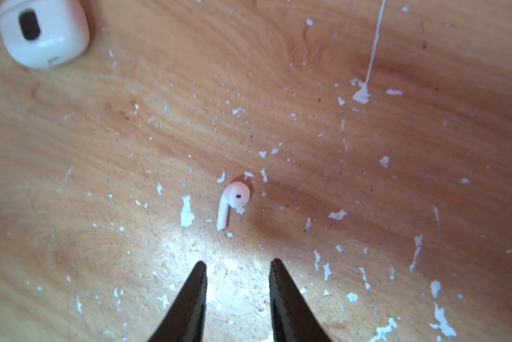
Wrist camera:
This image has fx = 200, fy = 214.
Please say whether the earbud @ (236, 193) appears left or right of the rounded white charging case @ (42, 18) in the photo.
right
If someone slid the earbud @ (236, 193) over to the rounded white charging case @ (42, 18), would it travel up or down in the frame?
up
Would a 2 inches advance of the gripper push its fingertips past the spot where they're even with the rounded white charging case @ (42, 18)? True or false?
false
